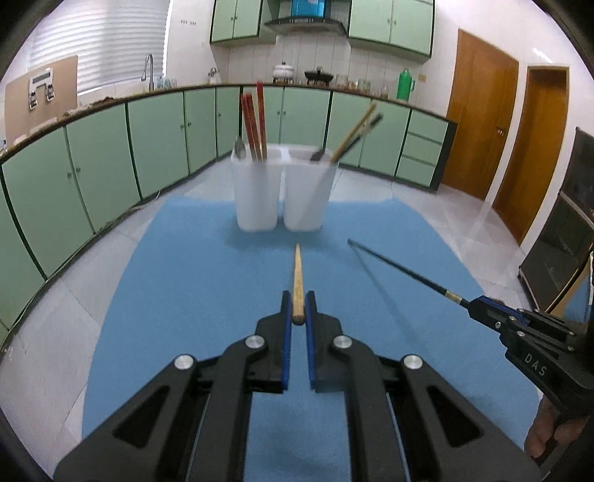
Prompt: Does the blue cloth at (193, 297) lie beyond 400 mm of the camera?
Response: No

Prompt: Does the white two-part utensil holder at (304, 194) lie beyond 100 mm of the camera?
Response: Yes

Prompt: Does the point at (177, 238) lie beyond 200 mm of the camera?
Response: Yes

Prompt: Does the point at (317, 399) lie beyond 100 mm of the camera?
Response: Yes

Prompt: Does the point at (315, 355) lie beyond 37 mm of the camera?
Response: Yes

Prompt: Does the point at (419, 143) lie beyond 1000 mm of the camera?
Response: Yes

